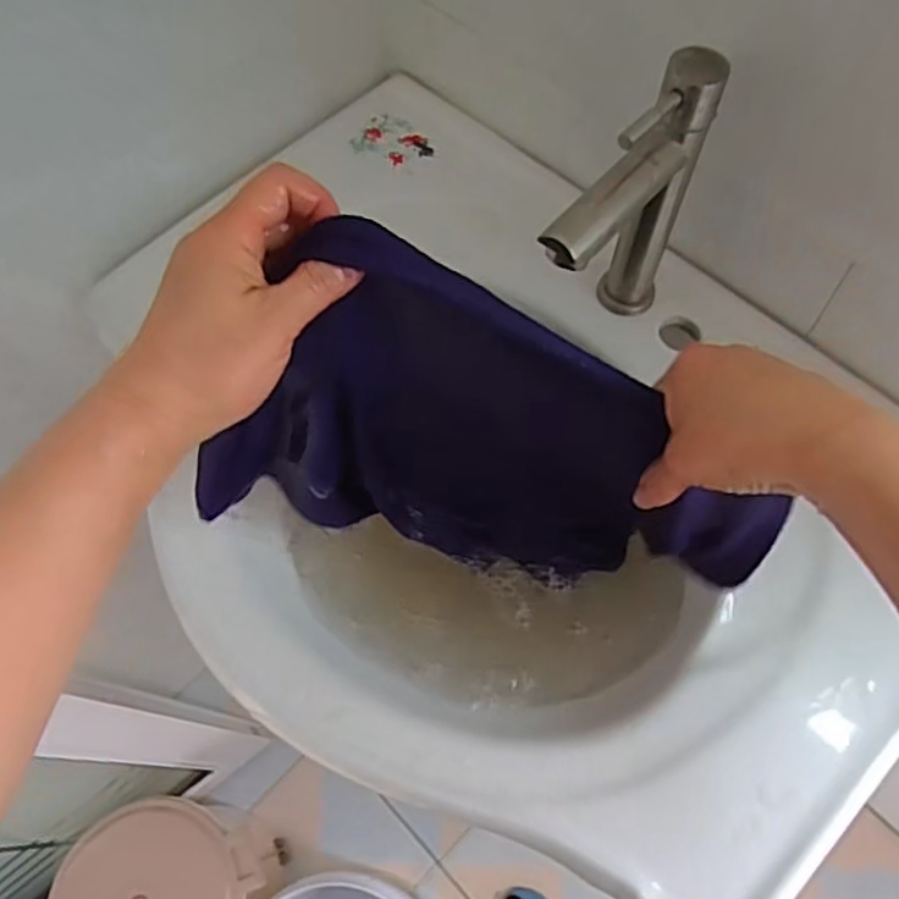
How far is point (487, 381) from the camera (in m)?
0.365
